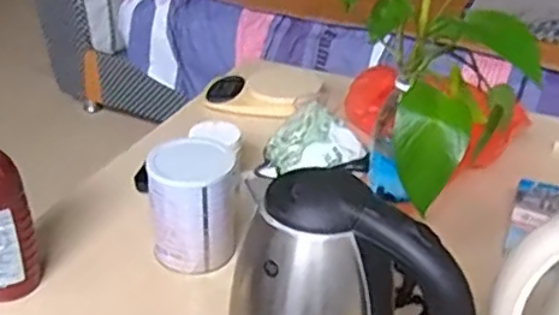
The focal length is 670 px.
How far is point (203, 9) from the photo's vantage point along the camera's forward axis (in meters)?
1.92

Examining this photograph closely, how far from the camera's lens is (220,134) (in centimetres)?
91.8

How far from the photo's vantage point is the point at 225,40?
77.24 inches

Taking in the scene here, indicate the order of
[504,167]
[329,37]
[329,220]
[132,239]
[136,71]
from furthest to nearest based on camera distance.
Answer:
[136,71]
[329,37]
[504,167]
[132,239]
[329,220]

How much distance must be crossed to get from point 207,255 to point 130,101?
150.4 centimetres

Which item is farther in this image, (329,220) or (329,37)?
(329,37)

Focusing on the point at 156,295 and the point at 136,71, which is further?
the point at 136,71

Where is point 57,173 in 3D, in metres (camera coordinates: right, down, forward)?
(-0.756, 0.054, 2.192)

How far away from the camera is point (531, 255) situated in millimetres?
451

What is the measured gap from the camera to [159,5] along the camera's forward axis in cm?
192.7

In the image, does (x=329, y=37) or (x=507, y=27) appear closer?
(x=507, y=27)

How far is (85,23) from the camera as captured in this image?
6.700ft

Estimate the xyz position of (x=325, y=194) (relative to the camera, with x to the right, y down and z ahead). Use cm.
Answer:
(3.4, 3.0, 53.8)

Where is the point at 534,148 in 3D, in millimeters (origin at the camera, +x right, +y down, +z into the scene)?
(378, -11, 1076)

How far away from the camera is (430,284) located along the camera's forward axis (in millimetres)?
527

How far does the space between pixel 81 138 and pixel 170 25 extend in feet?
1.84

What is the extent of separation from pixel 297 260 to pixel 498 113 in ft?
1.18

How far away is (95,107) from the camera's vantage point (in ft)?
7.33

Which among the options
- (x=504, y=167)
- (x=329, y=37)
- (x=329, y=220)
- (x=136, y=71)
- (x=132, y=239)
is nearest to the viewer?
(x=329, y=220)

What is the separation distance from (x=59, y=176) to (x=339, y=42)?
3.429 ft

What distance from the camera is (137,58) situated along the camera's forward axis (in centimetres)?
206.0

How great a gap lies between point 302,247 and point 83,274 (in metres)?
0.36

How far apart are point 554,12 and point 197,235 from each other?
1.26m
